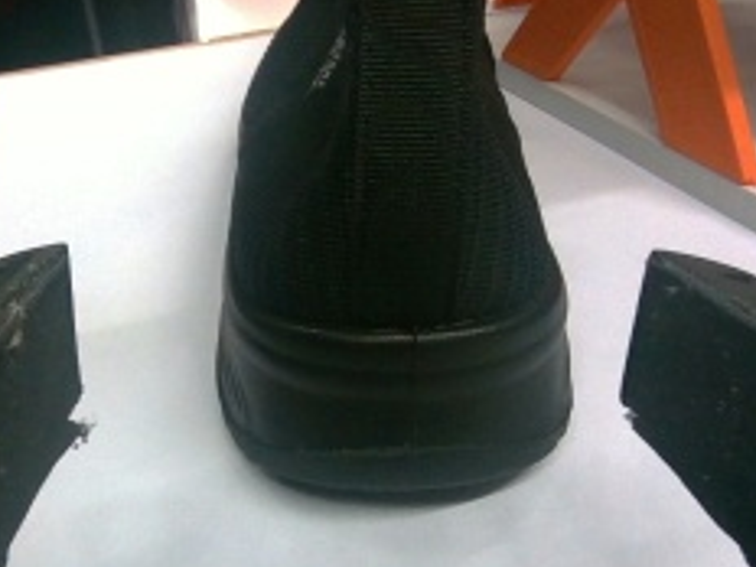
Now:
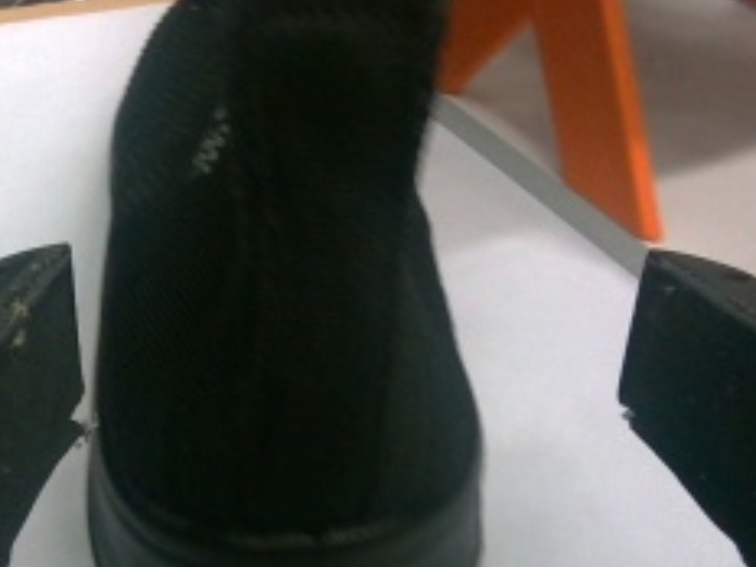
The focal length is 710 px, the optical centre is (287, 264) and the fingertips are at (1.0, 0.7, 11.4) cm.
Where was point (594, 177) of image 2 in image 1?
[694, 138]
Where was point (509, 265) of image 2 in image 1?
[608, 215]
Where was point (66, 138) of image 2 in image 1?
[201, 131]
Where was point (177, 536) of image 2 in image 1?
[294, 338]
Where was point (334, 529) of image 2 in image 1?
[424, 326]
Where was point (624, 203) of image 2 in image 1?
[724, 156]
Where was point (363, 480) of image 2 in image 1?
[448, 277]
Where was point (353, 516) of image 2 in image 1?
[441, 317]
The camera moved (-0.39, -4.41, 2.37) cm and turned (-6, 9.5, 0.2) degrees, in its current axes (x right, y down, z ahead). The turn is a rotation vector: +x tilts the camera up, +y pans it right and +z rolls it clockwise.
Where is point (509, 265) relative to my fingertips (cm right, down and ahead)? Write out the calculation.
In image 1: (608, 215)
Lens distortion: small
Corrected for the turn = (608, 215) rotated by (6, -9.5, -0.2) degrees = (478, 143)
Disparity in y = 143 - 265 = -122 px
Pixels from centre = 143 - 264 = -121 px
Depth = (focal length * move down - pixels from centre * move ahead) / disparity = (710 * (-4.41) - (-121) * 2.37) / (-122) = (-3131.1 - (-286.77)) / (-122) = -2844.33 / (-122) = 23.3 cm
Right of the camera = (x - centre x) * depth / focal length = (509 - 287) * 23.3 / 710 = 7.3 cm
Down from the camera = (y - centre y) * depth / focal length = (265 - 264) * 23.3 / 710 = 0.0 cm
From the fingertips = (right, down, depth) - fingertips = (7.3, 0.0, 23.3) - (1.0, 0.7, 11.4) = (6.3, -0.7, 11.9) cm
If I closed now, would that point be between the fingertips? no
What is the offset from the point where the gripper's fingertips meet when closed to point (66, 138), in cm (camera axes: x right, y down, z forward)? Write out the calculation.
In image 1: (201, 131)
Lens distortion: small
Corrected for the turn = (201, 131) rotated by (6, -9.5, -0.2) degrees = (73, 46)
Disparity in y = 46 - 138 = -92 px
Pixels from centre = 46 - 264 = -218 px
Depth = (focal length * move down - pixels from centre * move ahead) / disparity = (710 * (-4.41) - (-218) * 2.37) / (-92) = (-3131.1 - (-516.66)) / (-92) = -2614.44 / (-92) = 28.4 cm
Right of the camera = (x - centre x) * depth / focal length = (66 - 287) * 28.4 / 710 = -8.8 cm
Down from the camera = (y - centre y) * depth / focal length = (138 - 264) * 28.4 / 710 = -5.0 cm
From the fingertips = (right, down, depth) - fingertips = (-8.8, -5.0, 28.4) - (1.0, 0.7, 11.4) = (-9.8, -5.7, 17.0) cm
If I closed now, would that point be between the fingertips? no
